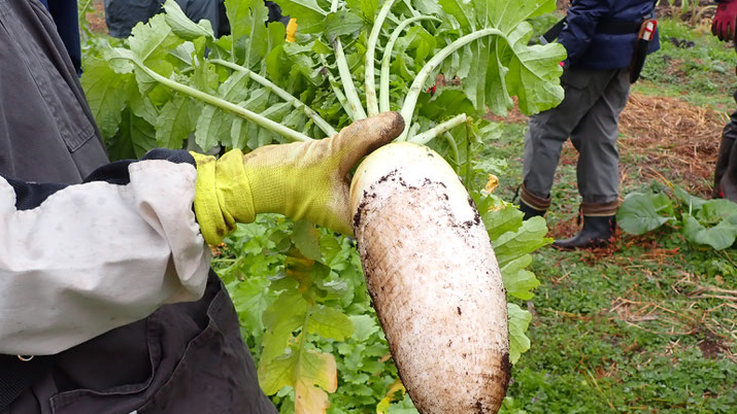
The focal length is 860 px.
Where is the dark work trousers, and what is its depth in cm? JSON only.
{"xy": [584, 134], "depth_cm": 322.1}
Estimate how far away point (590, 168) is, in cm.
324.9
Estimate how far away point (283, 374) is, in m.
1.693
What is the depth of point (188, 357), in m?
1.426
